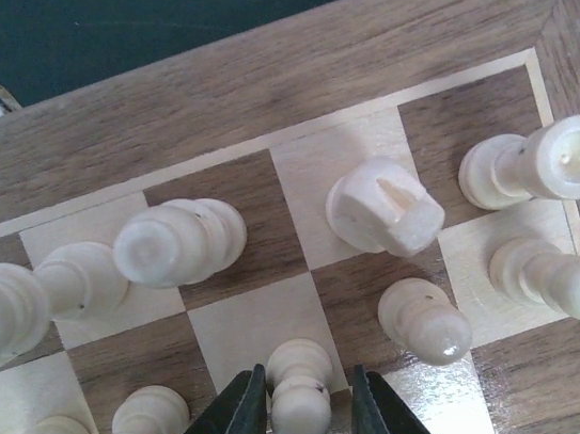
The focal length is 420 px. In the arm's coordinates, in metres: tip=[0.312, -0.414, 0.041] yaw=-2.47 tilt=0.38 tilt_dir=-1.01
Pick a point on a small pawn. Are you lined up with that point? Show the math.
Small pawn: pixel (419, 319)
Going straight down, the gripper lands at: (311, 392)
Offset right in the picture ≈ 0.018 m
Offset up in the picture ≈ 0.021 m
Picture right, in the arm's axes = (cos(yaw), sin(yaw)) = (cos(-2.47), sin(-2.47)) = (-0.783, -0.622)
Picture up, in the arm's axes = (-sin(yaw), cos(yaw)) = (0.622, -0.783)
Move = offset right × picture right + offset up × picture up = 0.018 × (-0.783, -0.622) + 0.021 × (0.622, -0.783) = (-0.001, -0.028) m
New position = tip + move = (0.312, -0.414) + (-0.001, -0.028) = (0.311, -0.442) m
Distance to move = √((-0.001)² + (-0.028)²) = 0.028 m
Lined up (within 0.02 m)? 0.028 ≥ 0.02, so no
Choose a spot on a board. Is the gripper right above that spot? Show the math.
Board: pixel (531, 411)
Going straight down, the gripper lands at: (311, 392)
Offset right in the picture ≈ 0.054 m
Offset up in the picture ≈ -0.007 m
Picture right, in the arm's axes = (cos(yaw), sin(yaw)) = (cos(-2.47), sin(-2.47)) = (-0.783, -0.622)
Picture up, in the arm's axes = (-sin(yaw), cos(yaw)) = (0.622, -0.783)
Move = offset right × picture right + offset up × picture up = 0.054 × (-0.783, -0.622) + (-0.007) × (0.622, -0.783) = (-0.047, -0.028) m
New position = tip + move = (0.312, -0.414) + (-0.047, -0.028) = (0.265, -0.442) m
Distance to move = √((-0.047)² + (-0.028)²) = 0.055 m
Lined up (within 0.02 m)? 0.055 ≥ 0.02, so no
